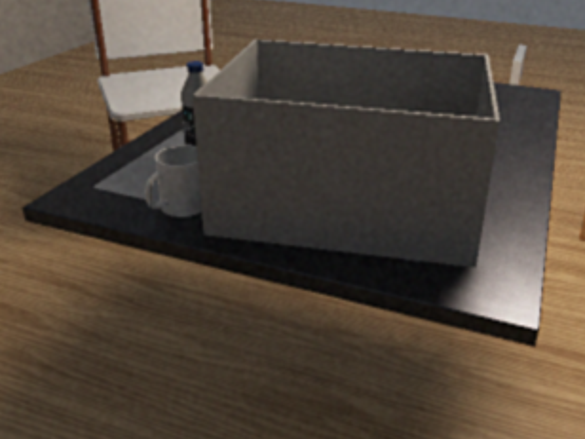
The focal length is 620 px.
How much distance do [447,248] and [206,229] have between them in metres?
0.35

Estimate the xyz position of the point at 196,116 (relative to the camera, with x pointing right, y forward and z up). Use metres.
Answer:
(-0.130, 0.846, 0.141)

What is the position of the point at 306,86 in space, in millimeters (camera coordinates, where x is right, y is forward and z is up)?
(26, 1099, 239)

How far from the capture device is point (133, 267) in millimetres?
2037

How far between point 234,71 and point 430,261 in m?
0.42

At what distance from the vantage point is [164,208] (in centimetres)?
99.6

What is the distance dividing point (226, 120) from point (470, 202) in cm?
34.4

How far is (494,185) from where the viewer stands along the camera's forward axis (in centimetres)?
107.6

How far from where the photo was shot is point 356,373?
5.324 feet

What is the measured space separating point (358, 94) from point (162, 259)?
1179 millimetres

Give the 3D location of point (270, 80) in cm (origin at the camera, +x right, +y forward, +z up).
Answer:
(-3.9, 110.9, 25.1)

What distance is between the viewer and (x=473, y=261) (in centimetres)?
86.1

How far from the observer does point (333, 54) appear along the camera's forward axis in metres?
1.06

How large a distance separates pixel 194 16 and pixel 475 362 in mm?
1538

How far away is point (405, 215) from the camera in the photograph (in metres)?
0.85

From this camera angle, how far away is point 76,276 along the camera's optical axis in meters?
2.00

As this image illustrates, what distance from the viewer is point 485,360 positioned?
5.431ft

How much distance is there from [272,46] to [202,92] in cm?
27.3
